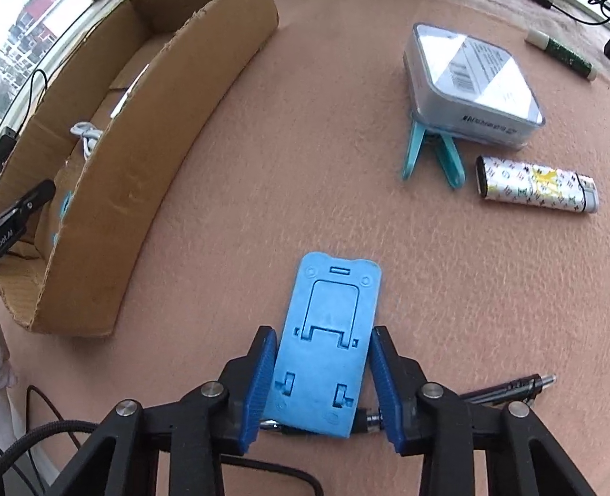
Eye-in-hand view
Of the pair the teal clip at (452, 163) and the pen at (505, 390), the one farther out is the teal clip.
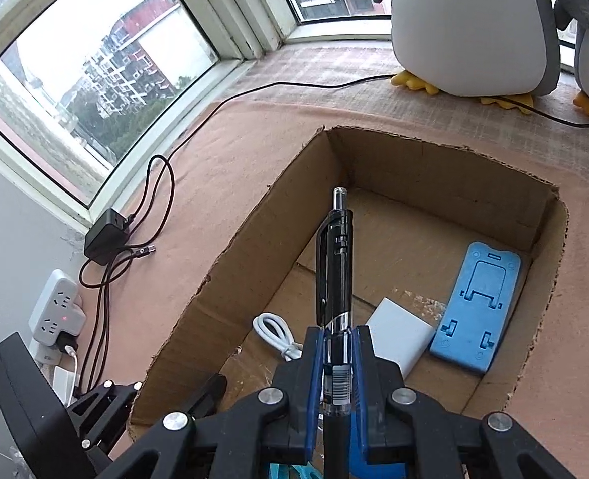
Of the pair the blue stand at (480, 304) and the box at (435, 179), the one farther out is the box.
